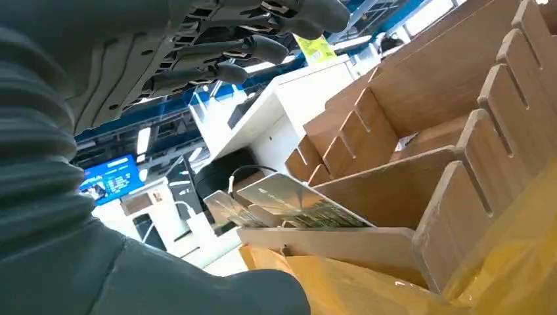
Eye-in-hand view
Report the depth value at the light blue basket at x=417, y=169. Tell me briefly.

I can't answer that: there isn't a light blue basket in the photo.

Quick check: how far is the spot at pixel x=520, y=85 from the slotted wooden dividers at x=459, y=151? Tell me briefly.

Looks like 52 millimeters.

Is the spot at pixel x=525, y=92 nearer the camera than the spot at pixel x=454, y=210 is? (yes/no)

No.

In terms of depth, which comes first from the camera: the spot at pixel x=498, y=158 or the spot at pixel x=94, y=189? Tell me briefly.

The spot at pixel x=498, y=158 is closest.

